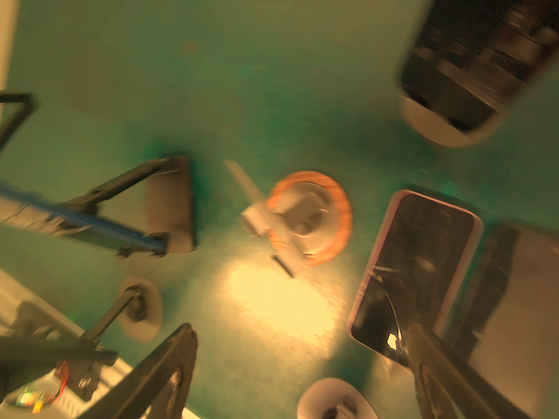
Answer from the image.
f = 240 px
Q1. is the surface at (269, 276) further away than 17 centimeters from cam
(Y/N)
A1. Y

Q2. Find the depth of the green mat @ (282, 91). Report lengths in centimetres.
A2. 27.1

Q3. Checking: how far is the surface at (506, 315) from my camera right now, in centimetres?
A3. 18.3

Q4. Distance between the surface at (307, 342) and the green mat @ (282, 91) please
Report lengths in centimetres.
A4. 26.5

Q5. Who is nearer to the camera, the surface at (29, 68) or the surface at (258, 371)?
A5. surface at (258, 371)

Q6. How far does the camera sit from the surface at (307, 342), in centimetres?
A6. 25.8

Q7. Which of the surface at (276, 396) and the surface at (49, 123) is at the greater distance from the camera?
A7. surface at (49, 123)

